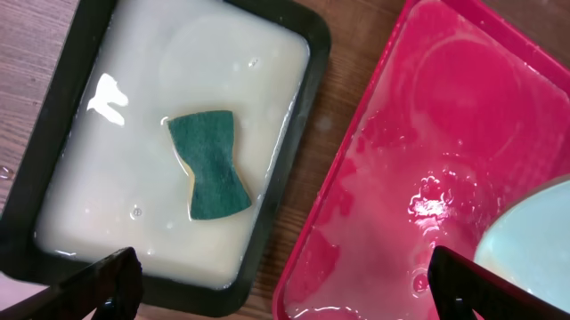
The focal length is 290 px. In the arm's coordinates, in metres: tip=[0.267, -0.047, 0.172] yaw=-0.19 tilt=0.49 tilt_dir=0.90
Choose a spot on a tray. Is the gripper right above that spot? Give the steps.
Tray: pixel (30, 266)
Spot straight below the gripper: (239, 192)
Error right in the picture ≈ -0.165 m
Error up in the picture ≈ -0.055 m
Picture right, in the arm's axes = (cos(yaw), sin(yaw)) = (cos(-0.19), sin(-0.19)) = (0.982, -0.189)
Picture up, in the arm's axes = (-sin(yaw), cos(yaw)) = (0.189, 0.982)
Move = error right × picture right + error up × picture up = -0.165 × (0.982, -0.189) + (-0.055) × (0.189, 0.982) = (-0.172, -0.023) m
Target = tip + move = (0.267, -0.047) + (-0.172, -0.023) = (0.095, -0.070) m
Length of the move = √((-0.172)² + (-0.023)²) = 0.174 m
Lined up (within 0.02 m)? 0.174 ≥ 0.02, so no
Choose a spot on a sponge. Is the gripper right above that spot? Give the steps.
Sponge: pixel (200, 130)
Spot straight below the gripper: (239, 192)
Error right in the picture ≈ -0.034 m
Error up in the picture ≈ 0.057 m
Picture right, in the arm's axes = (cos(yaw), sin(yaw)) = (cos(-0.19), sin(-0.19)) = (0.982, -0.189)
Picture up, in the arm's axes = (-sin(yaw), cos(yaw)) = (0.189, 0.982)
Move = error right × picture right + error up × picture up = -0.034 × (0.982, -0.189) + 0.057 × (0.189, 0.982) = (-0.023, 0.062) m
Target = tip + move = (0.267, -0.047) + (-0.023, 0.062) = (0.244, 0.015) m
Length of the move = √((-0.023)² + 0.062²) = 0.066 m
Lined up (within 0.02 m)? 0.066 ≥ 0.02, so no
